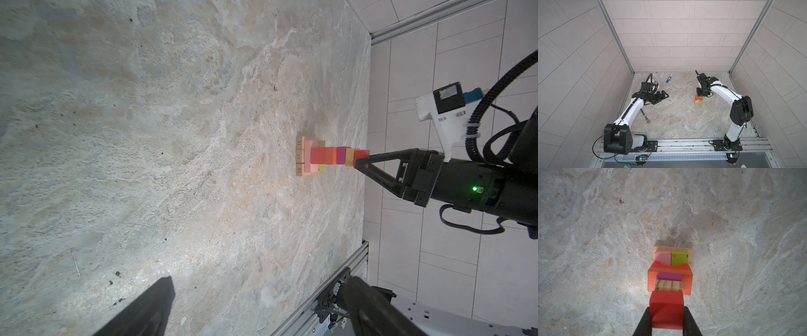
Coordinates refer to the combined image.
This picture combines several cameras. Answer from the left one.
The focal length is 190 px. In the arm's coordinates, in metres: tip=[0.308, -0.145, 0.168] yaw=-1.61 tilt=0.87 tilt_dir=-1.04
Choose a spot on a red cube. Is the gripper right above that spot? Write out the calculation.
Red cube: pixel (360, 154)
Going straight down, the gripper lands at: (154, 224)
Offset right in the image ≈ 0.322 m
Offset up in the image ≈ 0.081 m
Image right, in the arm's axes = (cos(yaw), sin(yaw)) = (cos(-1.61), sin(-1.61)) = (-0.039, -0.999)
Image up, in the arm's axes = (-sin(yaw), cos(yaw)) = (0.999, -0.039)
Move = offset right × image right + offset up × image up = 0.322 × (-0.039, -0.999) + 0.081 × (0.999, -0.039) = (0.068, -0.325) m
Target = tip + move = (0.308, -0.145) + (0.068, -0.325) = (0.376, -0.470) m
Distance to move = √(0.068² + (-0.325)²) = 0.332 m
Lined up (within 0.02 m)? 0.332 ≥ 0.02, so no
